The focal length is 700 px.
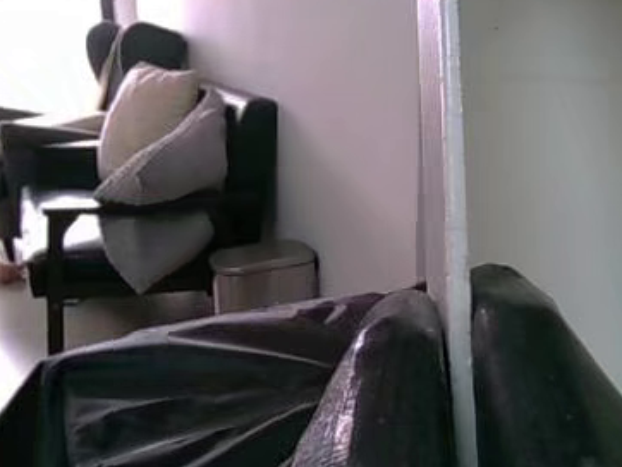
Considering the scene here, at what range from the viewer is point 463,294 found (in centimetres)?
7.6

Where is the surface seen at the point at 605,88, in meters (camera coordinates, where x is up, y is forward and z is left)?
(0.039, 0.178, -0.079)

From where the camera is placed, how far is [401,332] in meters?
0.07

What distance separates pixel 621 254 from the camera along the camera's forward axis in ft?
0.52

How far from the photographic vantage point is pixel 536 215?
0.16 m

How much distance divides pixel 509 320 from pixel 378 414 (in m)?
0.02

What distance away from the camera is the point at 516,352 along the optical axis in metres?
0.07

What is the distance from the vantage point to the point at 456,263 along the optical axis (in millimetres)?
79

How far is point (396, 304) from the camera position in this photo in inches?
3.10

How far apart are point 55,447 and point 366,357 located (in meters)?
0.44

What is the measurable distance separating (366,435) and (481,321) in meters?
0.02

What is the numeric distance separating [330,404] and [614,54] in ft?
0.50

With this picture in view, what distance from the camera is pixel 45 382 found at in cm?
49.3

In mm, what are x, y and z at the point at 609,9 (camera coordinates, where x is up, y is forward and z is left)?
(63, 186, -83)

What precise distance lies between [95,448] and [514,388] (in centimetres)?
43.5

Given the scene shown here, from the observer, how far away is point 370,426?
0.06 metres

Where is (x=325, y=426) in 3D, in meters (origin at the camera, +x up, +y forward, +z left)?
(-0.019, 0.067, -0.002)
